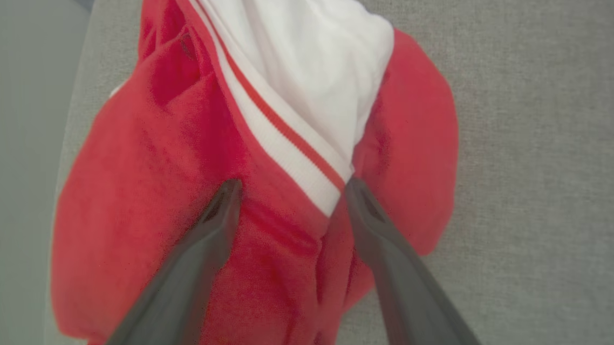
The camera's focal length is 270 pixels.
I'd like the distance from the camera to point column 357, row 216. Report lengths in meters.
0.087 meters
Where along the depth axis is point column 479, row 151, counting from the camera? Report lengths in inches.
5.2 inches
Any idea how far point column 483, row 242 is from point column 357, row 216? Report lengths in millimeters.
82 millimeters
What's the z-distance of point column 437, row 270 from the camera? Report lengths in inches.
5.1 inches
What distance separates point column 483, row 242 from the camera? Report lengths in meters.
0.127 meters
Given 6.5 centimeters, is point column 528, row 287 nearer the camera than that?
no
